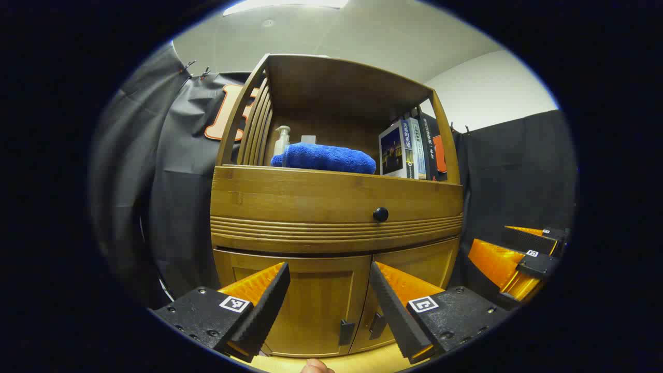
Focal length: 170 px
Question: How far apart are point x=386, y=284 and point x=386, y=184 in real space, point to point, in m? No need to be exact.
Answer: Straight line: 0.20 meters.

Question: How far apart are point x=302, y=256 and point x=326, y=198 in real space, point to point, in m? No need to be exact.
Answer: Straight line: 0.11 meters.

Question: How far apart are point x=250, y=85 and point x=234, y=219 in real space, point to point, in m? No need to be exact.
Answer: Straight line: 0.33 meters.

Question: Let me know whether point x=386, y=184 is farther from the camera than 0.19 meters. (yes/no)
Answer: yes

